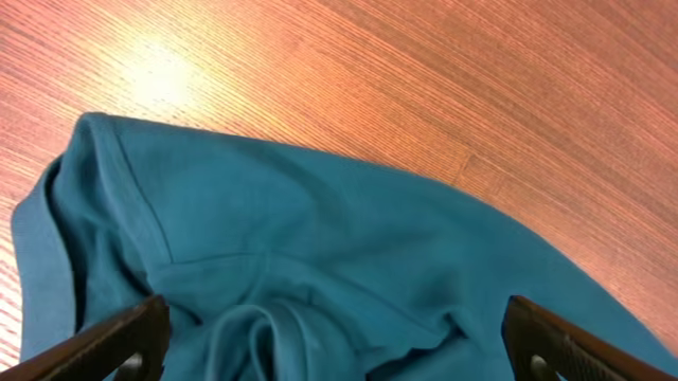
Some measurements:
**Determine the left-right offset of the fabric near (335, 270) from the fingertips.**
left by 0.3cm

**What is the depth gap between the gripper fingertips and the fabric, along the approach direction only?**
about 12.7cm

